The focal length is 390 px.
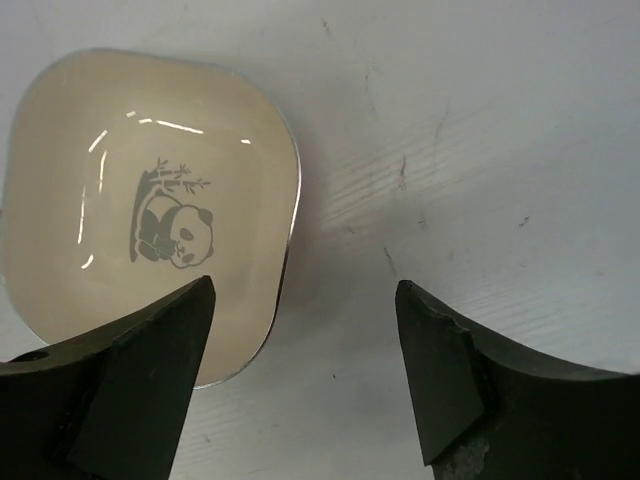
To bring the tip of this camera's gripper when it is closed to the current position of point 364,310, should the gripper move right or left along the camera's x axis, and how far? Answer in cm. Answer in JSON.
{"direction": "right", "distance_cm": 2.8}

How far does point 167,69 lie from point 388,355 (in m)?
0.161

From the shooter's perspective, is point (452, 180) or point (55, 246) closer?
point (452, 180)

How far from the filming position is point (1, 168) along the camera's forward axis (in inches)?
8.64

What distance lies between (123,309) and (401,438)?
0.525ft

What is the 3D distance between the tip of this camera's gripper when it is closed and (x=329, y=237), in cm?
4.6

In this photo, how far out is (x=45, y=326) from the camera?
0.665 feet

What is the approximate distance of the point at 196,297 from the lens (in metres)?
0.129

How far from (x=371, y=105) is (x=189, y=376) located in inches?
5.39

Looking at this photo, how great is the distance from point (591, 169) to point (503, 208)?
3.9 centimetres

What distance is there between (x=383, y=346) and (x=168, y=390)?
0.110 m

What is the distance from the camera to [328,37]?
18.1cm

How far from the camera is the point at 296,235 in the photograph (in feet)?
0.631

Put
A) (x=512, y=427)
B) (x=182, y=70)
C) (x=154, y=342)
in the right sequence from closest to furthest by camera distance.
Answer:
(x=512, y=427), (x=154, y=342), (x=182, y=70)

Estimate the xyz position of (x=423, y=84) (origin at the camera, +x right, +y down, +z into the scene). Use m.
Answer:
(0.047, -0.073, 0.176)

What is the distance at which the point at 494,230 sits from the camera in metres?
0.175

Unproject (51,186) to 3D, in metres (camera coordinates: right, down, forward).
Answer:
(-0.138, -0.031, 0.199)

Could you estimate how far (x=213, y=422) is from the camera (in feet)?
0.684

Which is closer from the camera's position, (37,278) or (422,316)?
(422,316)

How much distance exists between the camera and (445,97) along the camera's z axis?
0.175 meters

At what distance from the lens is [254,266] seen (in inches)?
7.74

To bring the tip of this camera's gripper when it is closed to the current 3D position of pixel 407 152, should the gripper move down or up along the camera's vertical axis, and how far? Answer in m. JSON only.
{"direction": "up", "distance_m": 0.059}

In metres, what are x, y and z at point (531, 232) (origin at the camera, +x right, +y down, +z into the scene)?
(0.094, -0.006, 0.173)

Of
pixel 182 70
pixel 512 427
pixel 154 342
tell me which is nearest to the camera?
pixel 512 427

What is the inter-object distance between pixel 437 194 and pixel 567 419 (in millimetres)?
137

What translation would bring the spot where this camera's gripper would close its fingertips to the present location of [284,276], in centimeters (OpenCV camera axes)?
(-1.1, -0.1, 4.6)

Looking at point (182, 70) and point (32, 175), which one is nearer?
point (182, 70)
